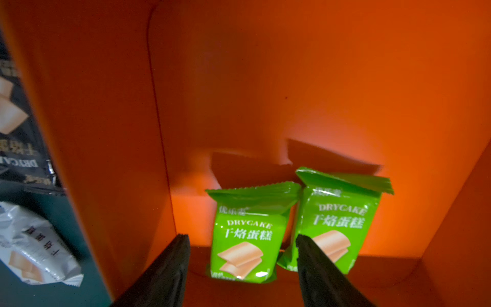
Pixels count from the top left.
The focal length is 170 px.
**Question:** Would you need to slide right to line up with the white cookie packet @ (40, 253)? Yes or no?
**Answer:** No.

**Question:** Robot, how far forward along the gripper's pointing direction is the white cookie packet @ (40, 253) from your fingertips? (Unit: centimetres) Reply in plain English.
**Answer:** Along the gripper's pointing direction, the white cookie packet @ (40, 253) lies ahead of the fingertips by 1.8 cm.

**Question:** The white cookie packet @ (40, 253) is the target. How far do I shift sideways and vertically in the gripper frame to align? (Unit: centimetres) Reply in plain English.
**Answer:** To center the white cookie packet @ (40, 253) on the tool axis, the gripper moves 14.9 cm left and 3.1 cm down.

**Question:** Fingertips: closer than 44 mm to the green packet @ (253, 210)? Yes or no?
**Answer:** Yes.

